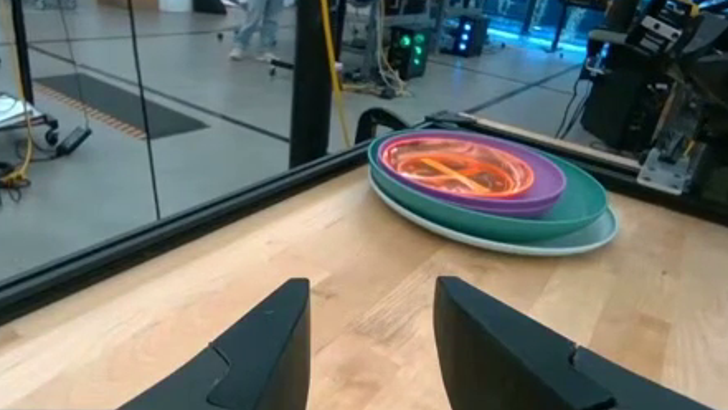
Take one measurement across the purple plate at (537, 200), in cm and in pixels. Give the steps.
Physical size ≈ 19.2 cm
Edge pixels: (378, 147), (562, 193)
Size in the image = √((562 - 378)² + (193 - 147)²) = 190 px
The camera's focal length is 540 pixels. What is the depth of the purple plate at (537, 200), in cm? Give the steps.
Depth = focal length × physical size / size in the image = 540 × 19.2 / 190 = 54.6 cm
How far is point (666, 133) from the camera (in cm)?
66.7
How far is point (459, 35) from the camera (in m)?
5.441
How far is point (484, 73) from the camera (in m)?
5.221
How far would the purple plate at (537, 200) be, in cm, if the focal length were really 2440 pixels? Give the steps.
Depth = focal length × physical size / size in the image = 2440 × 19.2 / 190 = 246.6 cm
